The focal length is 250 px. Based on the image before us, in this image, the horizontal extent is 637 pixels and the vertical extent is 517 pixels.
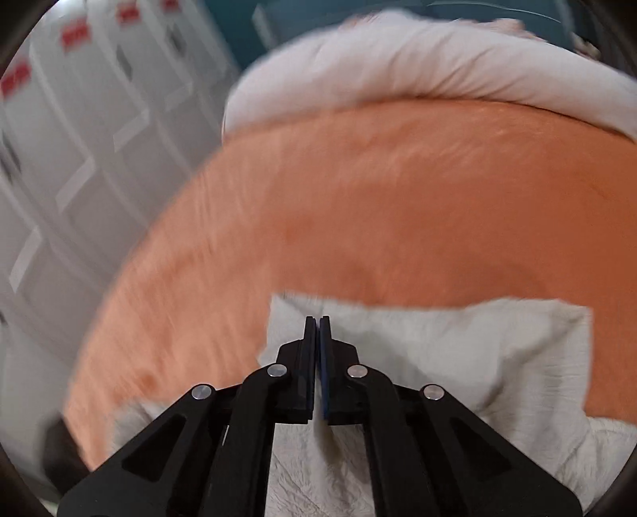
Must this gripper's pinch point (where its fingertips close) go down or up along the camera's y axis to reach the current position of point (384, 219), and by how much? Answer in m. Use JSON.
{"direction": "up", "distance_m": 0.078}

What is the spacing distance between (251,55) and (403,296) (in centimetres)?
190.9

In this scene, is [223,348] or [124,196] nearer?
[223,348]

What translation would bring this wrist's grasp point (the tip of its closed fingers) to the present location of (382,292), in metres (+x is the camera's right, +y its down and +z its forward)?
(0.050, -0.011, 0.062)

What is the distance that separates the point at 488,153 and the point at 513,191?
0.284 feet

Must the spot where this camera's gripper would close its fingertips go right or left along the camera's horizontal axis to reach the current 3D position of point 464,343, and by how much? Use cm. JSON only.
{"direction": "right", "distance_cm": 8.1}

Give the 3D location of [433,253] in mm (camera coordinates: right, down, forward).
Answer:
(98, -6, 194)

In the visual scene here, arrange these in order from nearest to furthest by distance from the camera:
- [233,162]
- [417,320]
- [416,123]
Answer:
[417,320] → [416,123] → [233,162]

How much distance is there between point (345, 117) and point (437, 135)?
245 millimetres

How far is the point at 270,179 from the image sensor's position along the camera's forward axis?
39.7 cm

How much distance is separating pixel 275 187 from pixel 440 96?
1.360 ft

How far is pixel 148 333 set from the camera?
264mm

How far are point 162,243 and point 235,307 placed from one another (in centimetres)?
28.6

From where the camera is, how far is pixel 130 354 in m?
0.250

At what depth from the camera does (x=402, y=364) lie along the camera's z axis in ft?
0.402

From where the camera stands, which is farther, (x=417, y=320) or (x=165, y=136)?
(x=165, y=136)

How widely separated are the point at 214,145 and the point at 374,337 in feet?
5.298

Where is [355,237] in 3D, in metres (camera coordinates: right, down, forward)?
(0.037, -0.023, 0.239)

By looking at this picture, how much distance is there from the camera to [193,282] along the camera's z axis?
291mm

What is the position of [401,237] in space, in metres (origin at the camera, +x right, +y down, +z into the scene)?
(0.077, -0.021, 0.217)

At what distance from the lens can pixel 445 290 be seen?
0.170 m

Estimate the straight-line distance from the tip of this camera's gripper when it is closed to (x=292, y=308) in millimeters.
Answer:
41

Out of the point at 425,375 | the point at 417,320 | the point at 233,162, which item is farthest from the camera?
the point at 233,162

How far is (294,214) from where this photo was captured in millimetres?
301

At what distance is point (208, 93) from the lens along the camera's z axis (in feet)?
4.070

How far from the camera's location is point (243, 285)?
25.4 centimetres

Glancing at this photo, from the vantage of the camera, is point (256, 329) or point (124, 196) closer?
point (256, 329)
